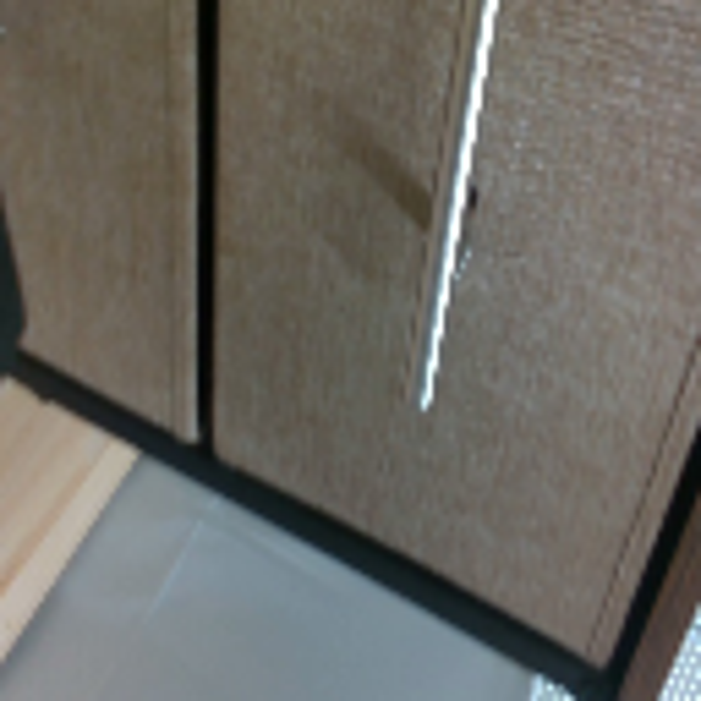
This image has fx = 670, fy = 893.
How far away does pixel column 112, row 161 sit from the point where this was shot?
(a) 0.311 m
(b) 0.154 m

a

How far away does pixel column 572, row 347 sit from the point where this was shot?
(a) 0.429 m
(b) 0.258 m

b

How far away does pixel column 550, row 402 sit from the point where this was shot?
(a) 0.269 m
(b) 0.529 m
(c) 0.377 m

a

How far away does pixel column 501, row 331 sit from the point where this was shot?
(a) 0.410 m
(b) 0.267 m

b

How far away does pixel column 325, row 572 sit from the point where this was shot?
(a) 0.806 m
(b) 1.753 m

a

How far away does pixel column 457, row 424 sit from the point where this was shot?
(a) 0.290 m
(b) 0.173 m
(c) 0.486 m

a

